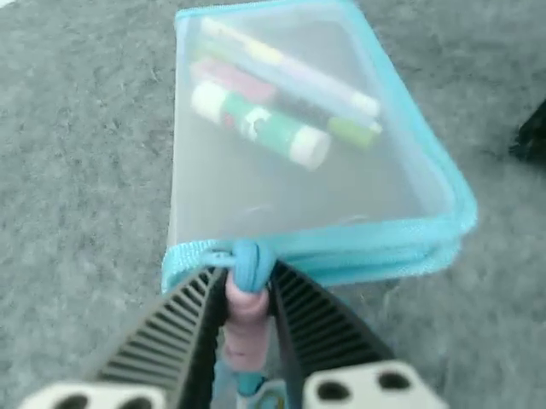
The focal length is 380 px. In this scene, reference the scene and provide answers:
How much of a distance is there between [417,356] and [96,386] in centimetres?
13.9

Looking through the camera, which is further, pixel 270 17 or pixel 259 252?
pixel 270 17

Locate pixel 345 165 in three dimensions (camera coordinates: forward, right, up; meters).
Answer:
(0.198, 0.038, 0.021)

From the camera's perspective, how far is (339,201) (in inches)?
7.45

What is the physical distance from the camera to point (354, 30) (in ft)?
0.79

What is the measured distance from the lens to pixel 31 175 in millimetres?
240

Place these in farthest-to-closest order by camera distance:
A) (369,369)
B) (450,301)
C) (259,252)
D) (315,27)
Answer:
(315,27), (450,301), (259,252), (369,369)

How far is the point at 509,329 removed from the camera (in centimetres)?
16.6

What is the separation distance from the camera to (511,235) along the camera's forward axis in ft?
0.59

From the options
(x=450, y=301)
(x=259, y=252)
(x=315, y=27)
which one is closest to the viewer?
(x=259, y=252)

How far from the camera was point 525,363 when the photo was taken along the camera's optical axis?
16.0 cm

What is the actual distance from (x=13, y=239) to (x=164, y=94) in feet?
0.41

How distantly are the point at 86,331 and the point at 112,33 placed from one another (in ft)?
0.69

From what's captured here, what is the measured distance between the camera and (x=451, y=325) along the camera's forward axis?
0.557 feet

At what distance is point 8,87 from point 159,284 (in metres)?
0.20

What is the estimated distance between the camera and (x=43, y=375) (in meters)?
0.19

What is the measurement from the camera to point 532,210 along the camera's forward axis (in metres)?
0.18

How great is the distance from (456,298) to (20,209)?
243 mm

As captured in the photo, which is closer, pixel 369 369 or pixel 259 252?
pixel 369 369

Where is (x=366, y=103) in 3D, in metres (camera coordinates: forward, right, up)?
(0.214, 0.052, 0.057)

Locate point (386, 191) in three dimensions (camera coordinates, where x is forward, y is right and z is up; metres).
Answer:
(0.189, 0.056, 0.008)
